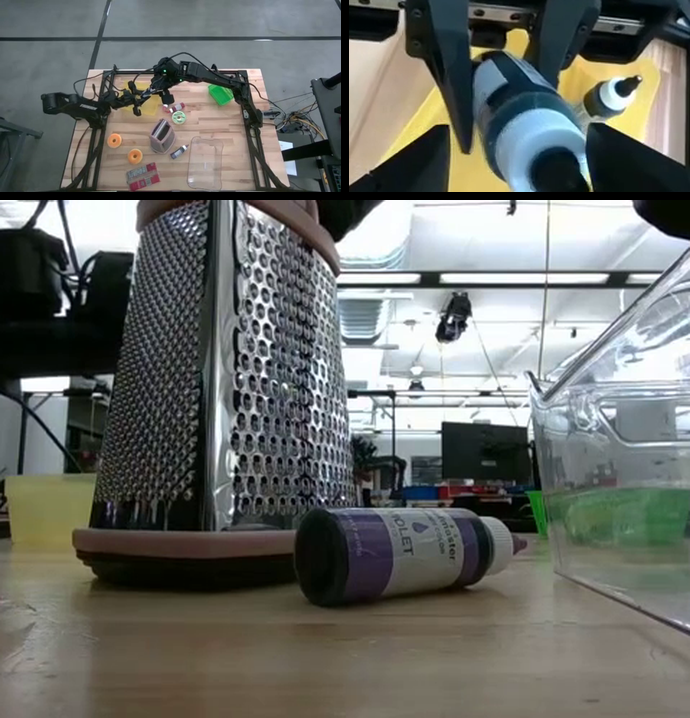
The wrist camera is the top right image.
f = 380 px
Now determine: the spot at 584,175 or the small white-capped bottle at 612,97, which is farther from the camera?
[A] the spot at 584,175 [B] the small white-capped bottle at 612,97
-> B
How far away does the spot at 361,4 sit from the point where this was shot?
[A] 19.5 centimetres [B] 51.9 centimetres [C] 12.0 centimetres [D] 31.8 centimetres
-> A
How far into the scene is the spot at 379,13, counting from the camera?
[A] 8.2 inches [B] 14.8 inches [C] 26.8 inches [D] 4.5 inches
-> A
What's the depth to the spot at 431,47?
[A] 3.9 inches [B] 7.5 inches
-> B
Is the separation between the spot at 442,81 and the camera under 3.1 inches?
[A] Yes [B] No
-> B
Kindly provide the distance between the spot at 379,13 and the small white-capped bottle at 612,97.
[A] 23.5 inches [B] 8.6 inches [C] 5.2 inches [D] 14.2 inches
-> B
